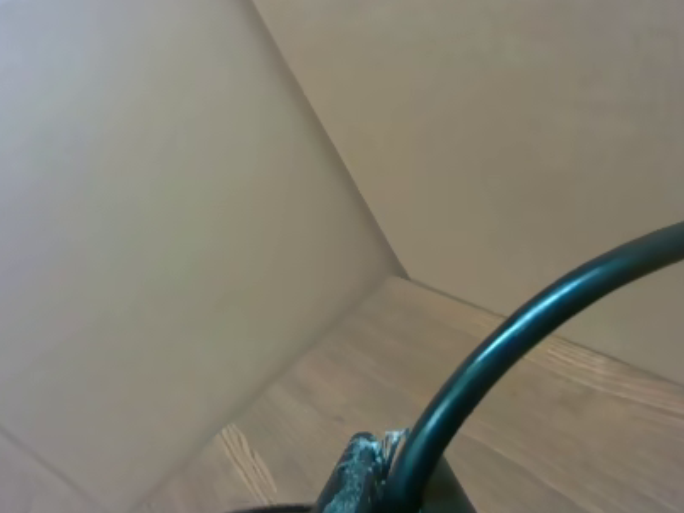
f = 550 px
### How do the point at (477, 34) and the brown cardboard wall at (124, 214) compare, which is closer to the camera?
the point at (477, 34)

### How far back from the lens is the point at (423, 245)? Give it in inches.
33.6 inches

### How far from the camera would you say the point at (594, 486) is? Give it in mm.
501 millimeters

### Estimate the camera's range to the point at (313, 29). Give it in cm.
71.1 centimeters

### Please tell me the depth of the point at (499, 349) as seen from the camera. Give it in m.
0.080 meters

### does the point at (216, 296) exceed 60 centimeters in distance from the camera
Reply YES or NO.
YES

